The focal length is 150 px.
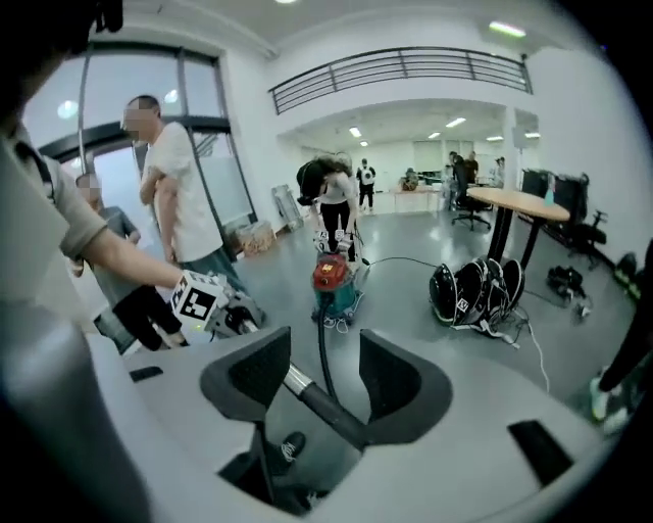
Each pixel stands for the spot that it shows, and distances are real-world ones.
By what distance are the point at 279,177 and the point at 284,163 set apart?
49.2 centimetres

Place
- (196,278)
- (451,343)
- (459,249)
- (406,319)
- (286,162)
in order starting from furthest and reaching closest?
(286,162) → (459,249) → (406,319) → (451,343) → (196,278)

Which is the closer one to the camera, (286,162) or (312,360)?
(312,360)

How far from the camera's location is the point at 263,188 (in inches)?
123.33

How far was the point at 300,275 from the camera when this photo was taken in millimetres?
1901

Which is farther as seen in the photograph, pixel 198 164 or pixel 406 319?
pixel 198 164

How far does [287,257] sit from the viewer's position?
245.5cm

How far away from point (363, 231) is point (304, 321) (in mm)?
2033

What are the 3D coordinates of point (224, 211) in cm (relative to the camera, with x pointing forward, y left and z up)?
(263.6, 188.5, 81.6)

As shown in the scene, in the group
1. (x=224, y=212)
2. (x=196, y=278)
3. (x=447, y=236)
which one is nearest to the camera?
(x=196, y=278)

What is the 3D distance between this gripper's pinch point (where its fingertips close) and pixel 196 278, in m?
0.244

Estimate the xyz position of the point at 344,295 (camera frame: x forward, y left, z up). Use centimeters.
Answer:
(108.1, -15.9, -30.1)

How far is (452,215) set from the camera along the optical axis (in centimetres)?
256.3

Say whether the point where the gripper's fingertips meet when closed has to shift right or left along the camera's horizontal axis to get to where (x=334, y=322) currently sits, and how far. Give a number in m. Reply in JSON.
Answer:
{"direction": "right", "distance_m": 0.099}

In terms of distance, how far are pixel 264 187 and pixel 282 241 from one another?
50.76 inches

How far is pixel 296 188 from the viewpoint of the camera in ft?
13.897

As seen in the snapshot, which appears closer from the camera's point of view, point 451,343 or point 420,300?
point 451,343

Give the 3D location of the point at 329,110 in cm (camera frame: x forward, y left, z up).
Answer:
(268.3, -15.1, 318.8)

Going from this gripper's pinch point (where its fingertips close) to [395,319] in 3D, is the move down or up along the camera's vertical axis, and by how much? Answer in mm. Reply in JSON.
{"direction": "down", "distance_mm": 435}

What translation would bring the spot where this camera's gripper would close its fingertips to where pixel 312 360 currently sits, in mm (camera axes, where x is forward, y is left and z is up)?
(797, 57, -653)

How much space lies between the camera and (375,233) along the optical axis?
2.538 m

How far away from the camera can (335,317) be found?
1.133 m

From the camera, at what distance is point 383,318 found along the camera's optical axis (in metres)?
1.076

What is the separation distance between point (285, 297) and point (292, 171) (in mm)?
3794

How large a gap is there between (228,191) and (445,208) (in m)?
4.879

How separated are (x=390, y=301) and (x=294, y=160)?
4.495m

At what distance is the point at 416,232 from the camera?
7.322 feet
